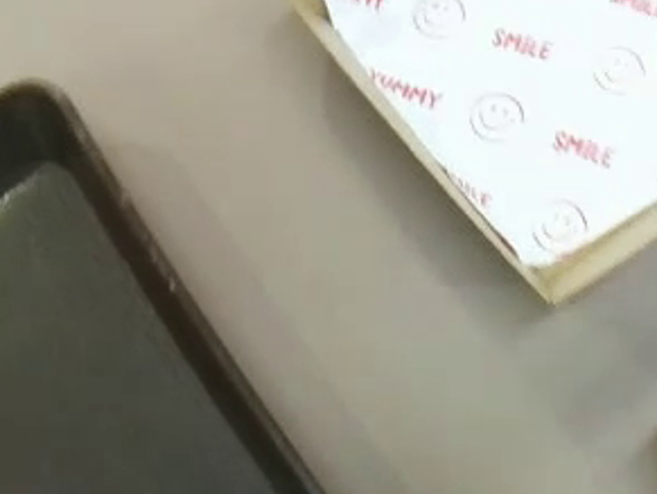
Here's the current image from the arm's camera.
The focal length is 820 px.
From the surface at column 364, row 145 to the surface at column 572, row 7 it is 0.087 metres.
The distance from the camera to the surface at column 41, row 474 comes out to 0.265 metres.
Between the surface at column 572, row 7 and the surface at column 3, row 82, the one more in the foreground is the surface at column 572, row 7.
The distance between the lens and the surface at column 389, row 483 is 0.246 metres.
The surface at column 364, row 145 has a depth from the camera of 0.273 metres.
